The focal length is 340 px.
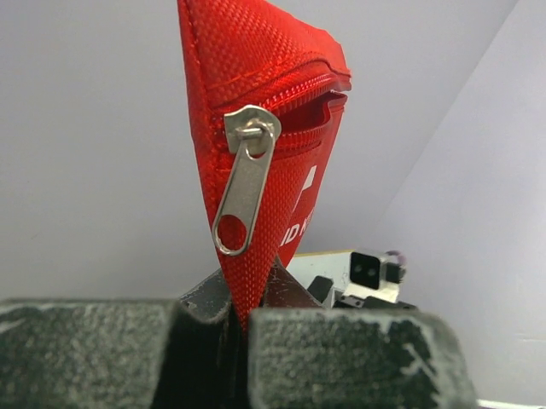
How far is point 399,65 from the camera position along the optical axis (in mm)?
675

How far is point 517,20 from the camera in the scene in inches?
29.16

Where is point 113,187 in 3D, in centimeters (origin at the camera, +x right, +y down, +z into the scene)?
(-24.4, -2.9, 51.2)

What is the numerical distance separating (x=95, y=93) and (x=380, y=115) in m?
0.570

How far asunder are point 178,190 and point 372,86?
43.3 centimetres

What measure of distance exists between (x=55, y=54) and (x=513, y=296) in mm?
972

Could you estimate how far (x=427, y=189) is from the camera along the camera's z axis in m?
0.913

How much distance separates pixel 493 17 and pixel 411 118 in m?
0.267

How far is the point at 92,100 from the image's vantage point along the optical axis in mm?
423

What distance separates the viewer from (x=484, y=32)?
2.454 ft

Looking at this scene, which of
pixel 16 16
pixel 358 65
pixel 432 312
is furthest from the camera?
pixel 432 312

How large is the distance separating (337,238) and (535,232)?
46.6 centimetres

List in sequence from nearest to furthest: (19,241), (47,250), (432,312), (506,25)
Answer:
(19,241), (47,250), (506,25), (432,312)

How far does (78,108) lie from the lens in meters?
0.419

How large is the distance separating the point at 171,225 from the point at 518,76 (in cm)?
82.0

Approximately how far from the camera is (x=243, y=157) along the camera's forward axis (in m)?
0.077

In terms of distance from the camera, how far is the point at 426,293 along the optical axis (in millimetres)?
925

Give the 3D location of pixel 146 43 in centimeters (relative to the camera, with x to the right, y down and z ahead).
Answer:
(-15.8, -20.6, 41.7)

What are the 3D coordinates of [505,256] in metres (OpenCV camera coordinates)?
(0.547, 0.118, 0.775)

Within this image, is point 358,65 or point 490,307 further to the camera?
point 490,307

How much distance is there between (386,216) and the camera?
1015 millimetres

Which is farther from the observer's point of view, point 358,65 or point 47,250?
point 358,65

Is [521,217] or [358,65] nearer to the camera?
[358,65]
